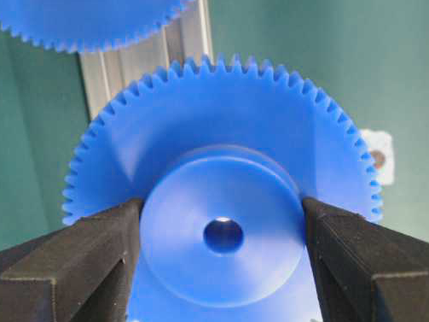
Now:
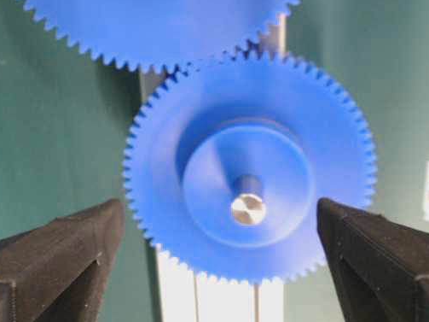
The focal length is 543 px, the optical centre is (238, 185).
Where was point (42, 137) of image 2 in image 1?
[6, 130]
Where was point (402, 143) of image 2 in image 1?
hidden
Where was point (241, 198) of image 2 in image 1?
moved
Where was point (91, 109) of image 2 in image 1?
[48, 101]
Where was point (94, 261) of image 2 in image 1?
on the gripper
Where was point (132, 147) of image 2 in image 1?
moved
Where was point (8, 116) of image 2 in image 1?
out of view
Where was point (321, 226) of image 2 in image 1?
on the gripper
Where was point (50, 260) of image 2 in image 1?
on the gripper
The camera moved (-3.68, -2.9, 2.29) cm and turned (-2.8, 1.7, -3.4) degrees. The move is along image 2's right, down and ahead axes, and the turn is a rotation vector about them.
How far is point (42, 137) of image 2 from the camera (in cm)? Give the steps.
Match in image 1: (6, 130)
Lens distortion: small
Without the rotation = (6, 130) rotated by (2.8, -1.7, 3.4) degrees = (-10, 88)
Disparity in x = -10 - 42 = -52 px
Pixels from centre = -10 - 238 = -248 px
Depth = (focal length × move right - pixels from centre × move ahead) / disparity = (543 × (-3.68) - (-248) × 2.29) / (-52) = (-1998.24 - (-567.92)) / (-52) = -1430.32 / (-52) = 27.5 cm
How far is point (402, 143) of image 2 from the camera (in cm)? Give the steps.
Match in image 1: hidden, so can't triangulate
Estimated depth ≈ 27.2 cm
